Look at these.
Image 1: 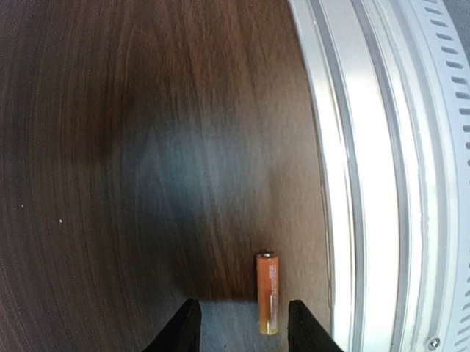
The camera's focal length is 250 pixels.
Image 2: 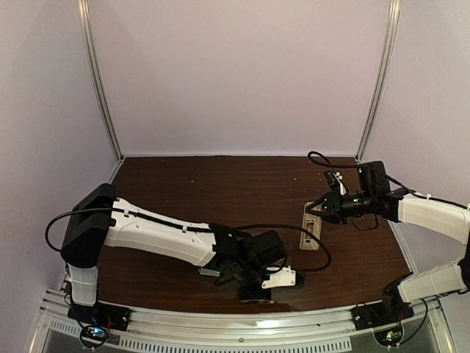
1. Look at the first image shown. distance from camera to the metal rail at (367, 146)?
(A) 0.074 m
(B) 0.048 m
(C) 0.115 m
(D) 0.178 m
C
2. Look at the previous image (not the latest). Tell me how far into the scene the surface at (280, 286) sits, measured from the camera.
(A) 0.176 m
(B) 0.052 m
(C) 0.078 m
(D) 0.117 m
D
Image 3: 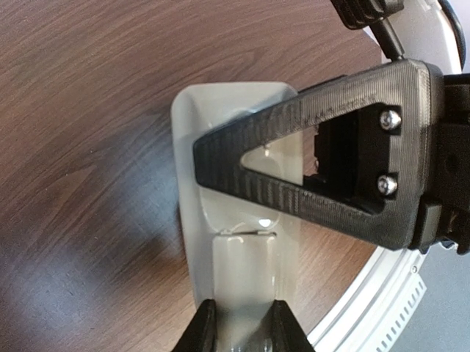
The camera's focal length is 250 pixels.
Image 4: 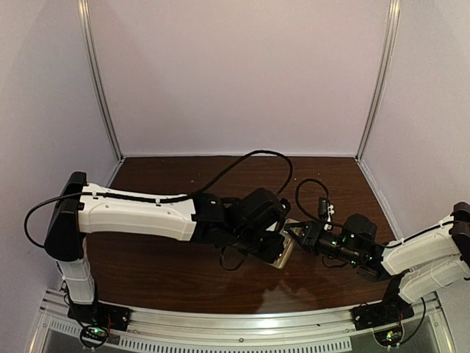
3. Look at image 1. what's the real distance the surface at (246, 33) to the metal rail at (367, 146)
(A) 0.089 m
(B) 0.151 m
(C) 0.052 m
A
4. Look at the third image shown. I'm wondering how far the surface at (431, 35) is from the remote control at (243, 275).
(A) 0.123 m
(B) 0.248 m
A
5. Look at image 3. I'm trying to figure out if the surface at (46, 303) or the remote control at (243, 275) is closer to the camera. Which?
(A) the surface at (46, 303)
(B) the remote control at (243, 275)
B
